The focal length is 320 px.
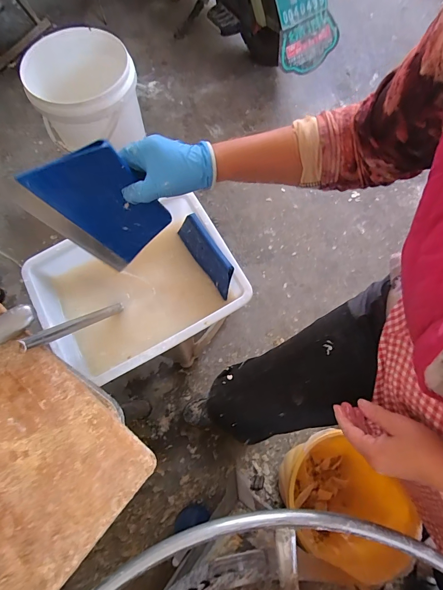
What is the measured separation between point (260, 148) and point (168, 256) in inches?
13.01

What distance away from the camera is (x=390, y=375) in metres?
0.403

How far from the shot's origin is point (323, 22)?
1000mm

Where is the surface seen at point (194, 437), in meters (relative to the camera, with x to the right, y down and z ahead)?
(-0.075, 0.390, 0.875)

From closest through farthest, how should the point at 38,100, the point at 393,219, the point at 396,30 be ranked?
the point at 38,100, the point at 393,219, the point at 396,30

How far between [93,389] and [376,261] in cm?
96.8

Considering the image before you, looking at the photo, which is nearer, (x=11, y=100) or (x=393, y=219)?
(x=393, y=219)

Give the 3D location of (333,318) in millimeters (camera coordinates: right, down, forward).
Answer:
(177, 36, 504)

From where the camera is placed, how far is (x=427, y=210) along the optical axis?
208 mm

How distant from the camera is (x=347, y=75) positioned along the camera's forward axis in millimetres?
1302

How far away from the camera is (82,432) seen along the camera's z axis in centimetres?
37.8

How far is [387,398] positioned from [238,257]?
713 millimetres

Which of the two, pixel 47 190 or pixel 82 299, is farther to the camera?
pixel 82 299

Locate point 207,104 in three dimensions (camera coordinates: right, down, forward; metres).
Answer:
(-0.053, -0.741, 1.242)

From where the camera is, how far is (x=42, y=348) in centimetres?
41.6

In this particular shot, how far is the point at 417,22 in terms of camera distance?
1409 mm

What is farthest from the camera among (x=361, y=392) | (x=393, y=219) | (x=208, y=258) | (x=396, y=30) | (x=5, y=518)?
(x=396, y=30)

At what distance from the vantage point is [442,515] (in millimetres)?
477

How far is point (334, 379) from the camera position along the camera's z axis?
1.450 ft

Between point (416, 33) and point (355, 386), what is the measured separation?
5.731 feet

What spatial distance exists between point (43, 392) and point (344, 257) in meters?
0.929

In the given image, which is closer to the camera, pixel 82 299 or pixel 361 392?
pixel 361 392

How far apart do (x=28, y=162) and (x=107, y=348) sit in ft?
3.480
